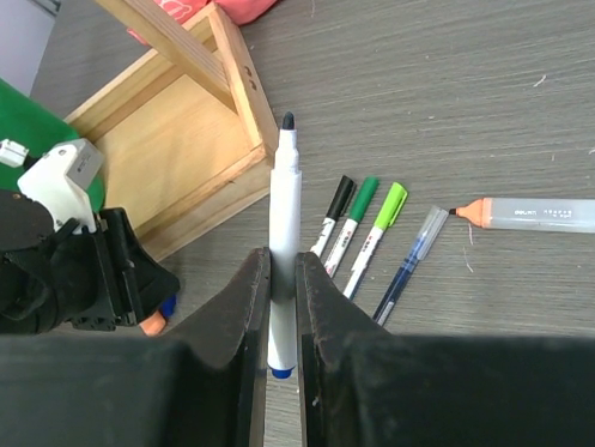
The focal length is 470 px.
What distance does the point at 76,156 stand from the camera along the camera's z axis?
0.364 meters

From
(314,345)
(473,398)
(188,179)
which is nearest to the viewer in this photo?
(473,398)

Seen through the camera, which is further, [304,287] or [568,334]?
[568,334]

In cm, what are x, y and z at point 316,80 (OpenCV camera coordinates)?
(2.0, -14.8, 48.4)

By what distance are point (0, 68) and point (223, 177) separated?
2.076ft

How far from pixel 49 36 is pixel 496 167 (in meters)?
0.792

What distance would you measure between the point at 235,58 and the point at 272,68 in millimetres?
50

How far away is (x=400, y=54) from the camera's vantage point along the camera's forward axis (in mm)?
444

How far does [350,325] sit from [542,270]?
298 millimetres

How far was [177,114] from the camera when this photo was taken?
1.860 feet

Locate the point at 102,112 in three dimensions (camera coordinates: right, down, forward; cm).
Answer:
(-25.1, -14.3, 59.4)

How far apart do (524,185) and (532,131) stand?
0.147 ft

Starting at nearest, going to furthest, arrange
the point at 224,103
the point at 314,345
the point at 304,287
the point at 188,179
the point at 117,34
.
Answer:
the point at 314,345
the point at 304,287
the point at 224,103
the point at 188,179
the point at 117,34

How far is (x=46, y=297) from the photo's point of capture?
32.5 cm

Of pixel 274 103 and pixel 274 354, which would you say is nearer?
pixel 274 354

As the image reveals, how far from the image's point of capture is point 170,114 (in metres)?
0.573

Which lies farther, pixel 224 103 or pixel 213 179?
pixel 224 103

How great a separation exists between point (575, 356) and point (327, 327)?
55mm

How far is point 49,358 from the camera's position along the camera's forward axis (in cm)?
3.3

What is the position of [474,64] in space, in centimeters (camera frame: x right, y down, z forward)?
(15.4, -13.9, 40.5)

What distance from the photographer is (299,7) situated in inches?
20.77

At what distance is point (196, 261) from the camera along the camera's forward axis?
1.614 ft

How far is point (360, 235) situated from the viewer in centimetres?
41.0
